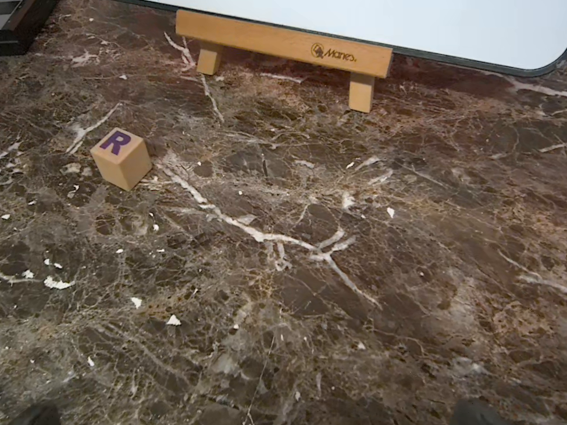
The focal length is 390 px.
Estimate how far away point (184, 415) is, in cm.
20.8
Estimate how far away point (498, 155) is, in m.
0.31
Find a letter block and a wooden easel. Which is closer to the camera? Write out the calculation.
Letter block: pixel (120, 153), depth ≈ 29.2 cm
Wooden easel: pixel (220, 32), depth ≈ 35.0 cm
Compare the depths: 29.2 < 35.0
Closer: letter block
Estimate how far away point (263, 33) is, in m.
0.33
